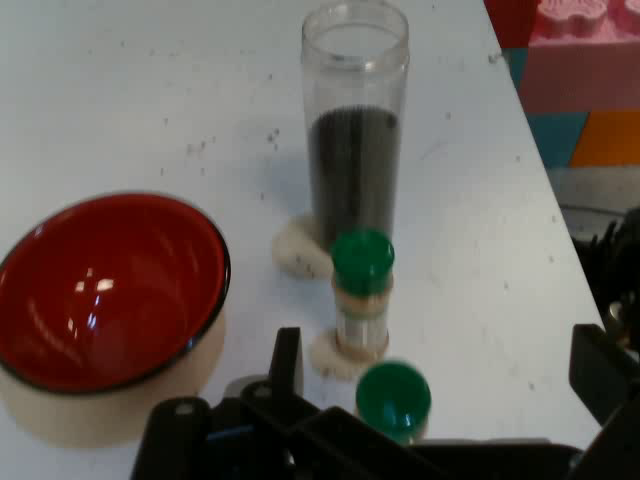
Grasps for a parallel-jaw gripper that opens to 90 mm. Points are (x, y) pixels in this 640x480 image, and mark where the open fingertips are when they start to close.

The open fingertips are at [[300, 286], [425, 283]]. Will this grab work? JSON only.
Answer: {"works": true}

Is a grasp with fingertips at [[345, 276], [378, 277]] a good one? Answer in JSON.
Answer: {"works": false, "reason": "too_narrow"}

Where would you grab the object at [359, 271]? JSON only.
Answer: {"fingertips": [[315, 281], [410, 283]]}

